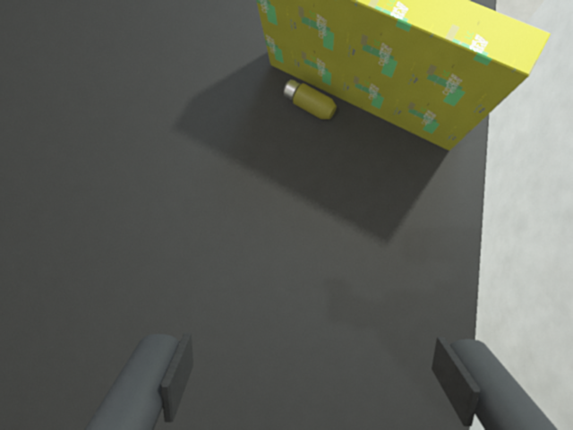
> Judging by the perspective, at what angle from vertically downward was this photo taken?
11 degrees
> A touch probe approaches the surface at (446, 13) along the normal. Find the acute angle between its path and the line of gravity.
0 degrees
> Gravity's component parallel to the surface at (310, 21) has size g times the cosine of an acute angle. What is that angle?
0 degrees
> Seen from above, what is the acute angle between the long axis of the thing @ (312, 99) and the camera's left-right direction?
33 degrees
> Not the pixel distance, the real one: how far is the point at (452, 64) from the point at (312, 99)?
12.7 cm
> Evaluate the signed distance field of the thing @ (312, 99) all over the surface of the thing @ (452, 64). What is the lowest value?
0.8 cm
